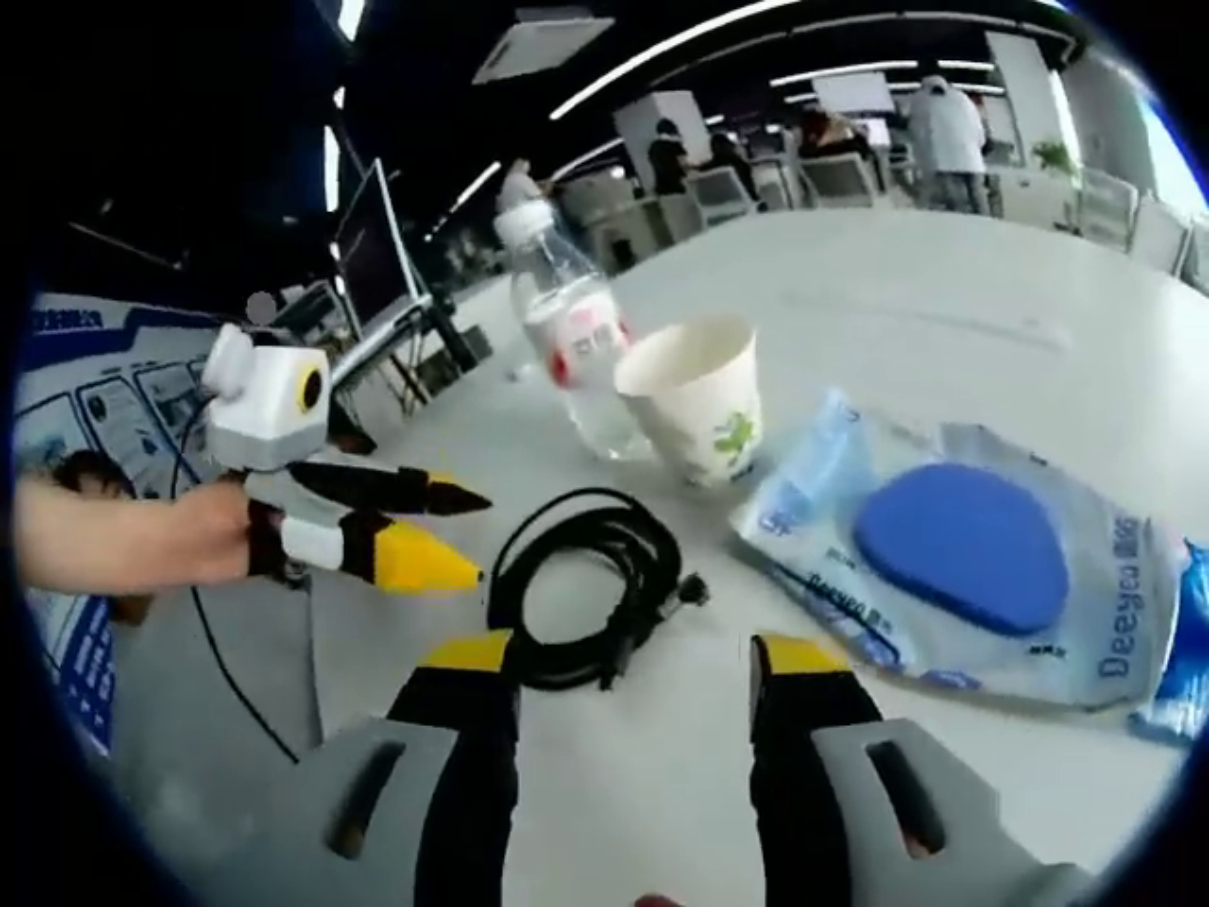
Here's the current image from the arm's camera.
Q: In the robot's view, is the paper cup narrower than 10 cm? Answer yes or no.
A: Yes
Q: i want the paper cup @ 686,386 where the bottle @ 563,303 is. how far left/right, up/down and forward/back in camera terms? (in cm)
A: Left 5.9 cm, then up 5.6 cm, then forward 4.6 cm
